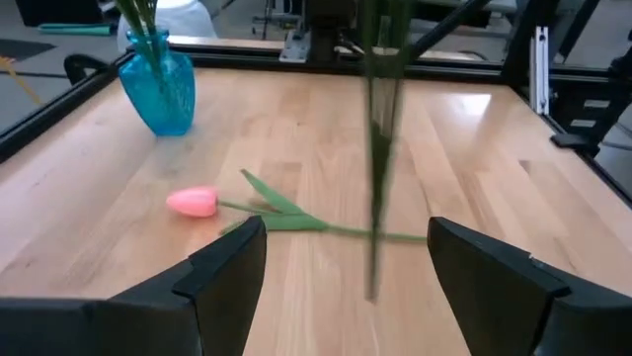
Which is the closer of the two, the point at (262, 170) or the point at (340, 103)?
the point at (262, 170)

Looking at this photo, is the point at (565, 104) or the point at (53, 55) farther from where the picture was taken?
the point at (53, 55)

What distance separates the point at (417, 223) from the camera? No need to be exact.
13 inches

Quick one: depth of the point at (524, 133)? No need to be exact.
19 inches

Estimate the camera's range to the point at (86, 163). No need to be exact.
15 inches

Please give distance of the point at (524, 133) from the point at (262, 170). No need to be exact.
15 inches

